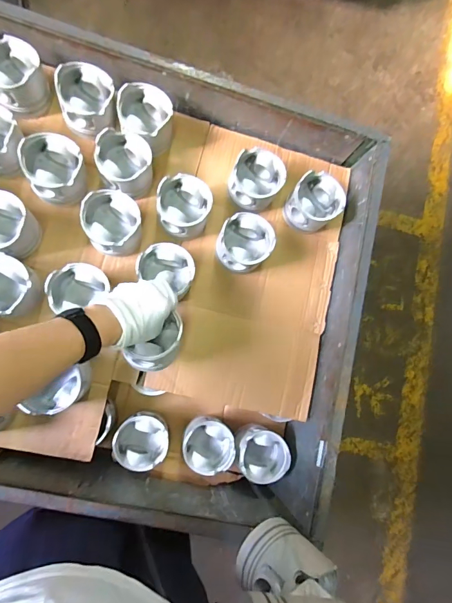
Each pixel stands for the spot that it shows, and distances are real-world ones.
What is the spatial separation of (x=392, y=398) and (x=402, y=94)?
1175 mm

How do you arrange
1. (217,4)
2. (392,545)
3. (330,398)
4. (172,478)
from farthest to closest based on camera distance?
(217,4)
(392,545)
(172,478)
(330,398)

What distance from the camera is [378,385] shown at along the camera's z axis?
132.3 cm

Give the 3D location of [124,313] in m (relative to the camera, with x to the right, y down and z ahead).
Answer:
(-0.125, 0.015, 0.457)

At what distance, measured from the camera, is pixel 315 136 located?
27.57 inches

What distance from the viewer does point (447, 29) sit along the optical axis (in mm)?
1517

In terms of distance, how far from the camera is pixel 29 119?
653 mm

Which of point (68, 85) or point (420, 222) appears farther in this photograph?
point (420, 222)

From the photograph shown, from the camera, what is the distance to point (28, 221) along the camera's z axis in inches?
24.51

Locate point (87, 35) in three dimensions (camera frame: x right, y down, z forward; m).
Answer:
(-0.229, -0.442, 0.614)

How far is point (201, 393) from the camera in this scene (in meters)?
0.666

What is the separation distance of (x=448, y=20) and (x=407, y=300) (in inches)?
46.19

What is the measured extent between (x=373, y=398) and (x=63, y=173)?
1.193 metres

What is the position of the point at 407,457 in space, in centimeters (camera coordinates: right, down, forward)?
(63.3, 54.5, 129.0)

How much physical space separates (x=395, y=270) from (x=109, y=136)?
3.646 ft

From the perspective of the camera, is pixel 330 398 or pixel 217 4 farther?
pixel 217 4

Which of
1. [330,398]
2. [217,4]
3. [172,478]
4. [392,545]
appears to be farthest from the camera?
[217,4]

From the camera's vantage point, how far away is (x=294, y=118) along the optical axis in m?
0.667

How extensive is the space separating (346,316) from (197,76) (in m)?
0.487

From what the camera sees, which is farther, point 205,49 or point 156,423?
point 205,49

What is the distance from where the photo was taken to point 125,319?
0.454 metres

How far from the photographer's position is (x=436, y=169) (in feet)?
4.698

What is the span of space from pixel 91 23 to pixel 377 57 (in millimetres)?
1073
